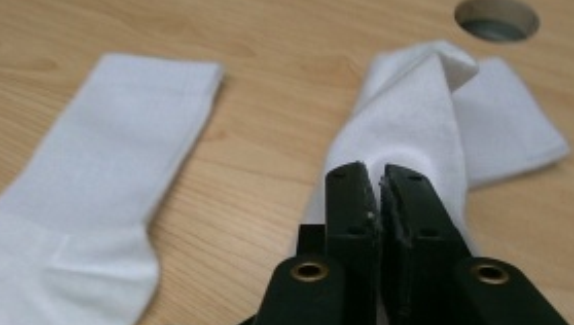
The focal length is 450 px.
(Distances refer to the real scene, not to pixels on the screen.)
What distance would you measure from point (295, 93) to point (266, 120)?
0.076 feet

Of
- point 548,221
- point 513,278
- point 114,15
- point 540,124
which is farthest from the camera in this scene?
point 114,15

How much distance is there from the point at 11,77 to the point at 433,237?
268 millimetres

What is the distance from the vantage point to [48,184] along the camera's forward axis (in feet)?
0.680

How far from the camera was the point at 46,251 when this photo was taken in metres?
0.187

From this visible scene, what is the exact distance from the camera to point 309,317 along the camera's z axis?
60mm

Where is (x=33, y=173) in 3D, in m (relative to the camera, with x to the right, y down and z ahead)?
(-0.113, 0.006, 0.213)

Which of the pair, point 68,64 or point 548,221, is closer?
point 548,221

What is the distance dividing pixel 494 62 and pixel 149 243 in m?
0.184

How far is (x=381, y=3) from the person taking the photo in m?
0.280

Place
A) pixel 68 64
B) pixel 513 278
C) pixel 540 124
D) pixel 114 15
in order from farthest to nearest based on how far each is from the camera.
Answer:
pixel 114 15 > pixel 68 64 > pixel 540 124 > pixel 513 278

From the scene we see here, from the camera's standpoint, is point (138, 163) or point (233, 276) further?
point (138, 163)

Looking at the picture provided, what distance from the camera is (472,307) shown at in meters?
0.061

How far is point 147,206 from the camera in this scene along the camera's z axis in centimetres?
19.0

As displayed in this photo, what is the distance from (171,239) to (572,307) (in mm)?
155

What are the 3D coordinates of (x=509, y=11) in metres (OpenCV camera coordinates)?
(0.137, -0.093, 0.266)

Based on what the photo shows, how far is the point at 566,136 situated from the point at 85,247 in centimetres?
21.4

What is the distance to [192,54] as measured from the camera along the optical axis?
264 millimetres

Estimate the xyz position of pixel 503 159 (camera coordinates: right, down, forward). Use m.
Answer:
(0.093, -0.001, 0.185)

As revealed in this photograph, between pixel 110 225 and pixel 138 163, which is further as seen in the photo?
pixel 138 163

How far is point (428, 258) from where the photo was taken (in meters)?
0.073

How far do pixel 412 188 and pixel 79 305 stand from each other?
0.449 ft

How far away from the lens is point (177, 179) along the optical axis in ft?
0.676
